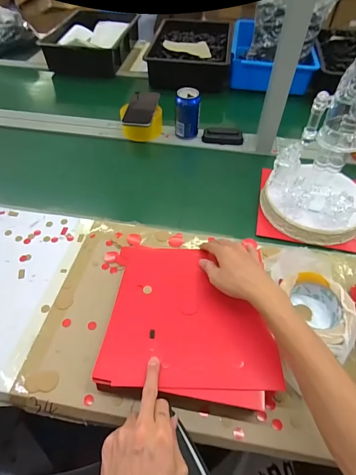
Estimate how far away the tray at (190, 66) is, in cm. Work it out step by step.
Edges: (143, 56), (230, 56)
Actual size ≈ 31.1 cm
Apparent size = 230 - 143 = 87 px
Focal length ≈ 300 px
Depth = focal length * actual size / apparent size = 300 * 31.1 / 87 = 107.2 cm
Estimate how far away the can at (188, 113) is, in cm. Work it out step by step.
Edges: (188, 87), (187, 139)
Actual size ≈ 13.6 cm
Apparent size = sqrt((188 - 187)^2 + (139 - 87)^2) = 52 px
Depth = focal length * actual size / apparent size = 300 * 13.6 / 52 = 78.5 cm
